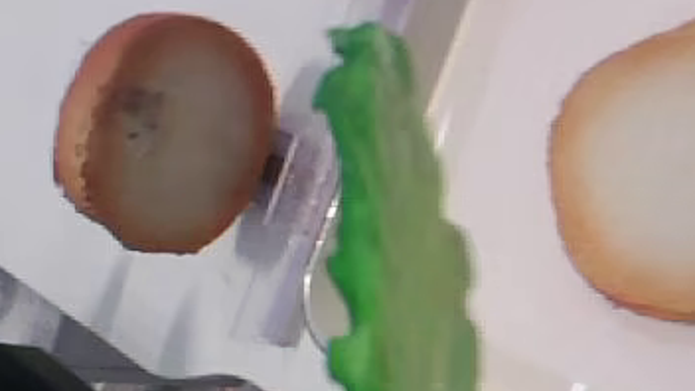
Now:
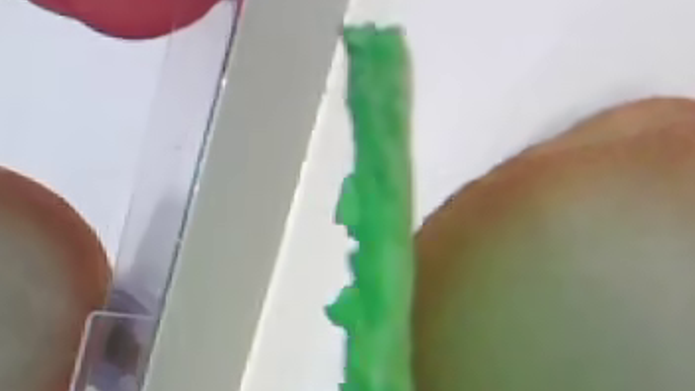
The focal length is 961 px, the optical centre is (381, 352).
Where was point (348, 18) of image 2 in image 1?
out of view
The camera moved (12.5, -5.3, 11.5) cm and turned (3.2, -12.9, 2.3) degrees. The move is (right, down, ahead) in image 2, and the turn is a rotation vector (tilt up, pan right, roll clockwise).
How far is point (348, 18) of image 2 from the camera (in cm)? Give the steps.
In image 1: out of view, so can't triangulate
Depth ≈ 23.5 cm
